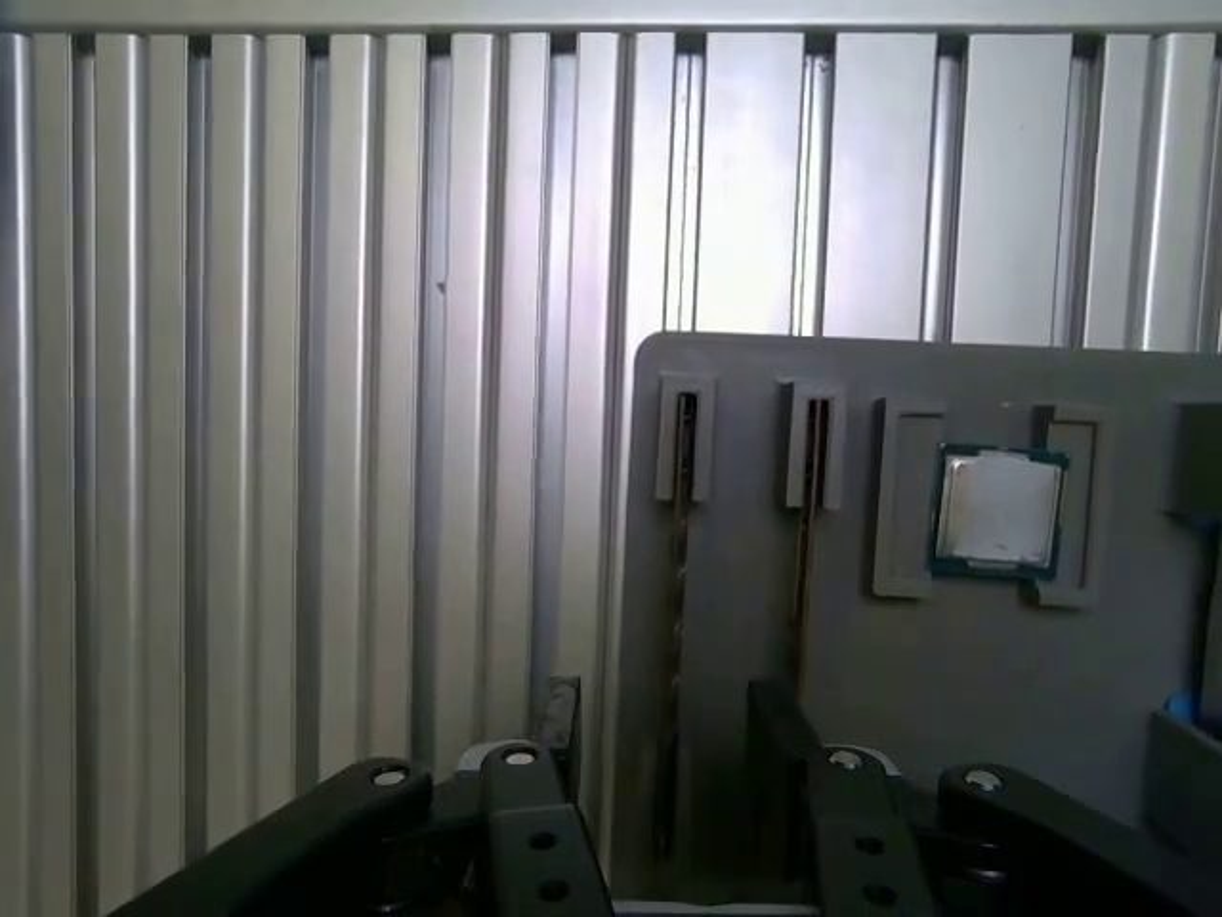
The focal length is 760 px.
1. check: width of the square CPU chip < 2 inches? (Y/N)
Y
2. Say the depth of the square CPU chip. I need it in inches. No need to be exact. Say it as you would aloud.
eight inches
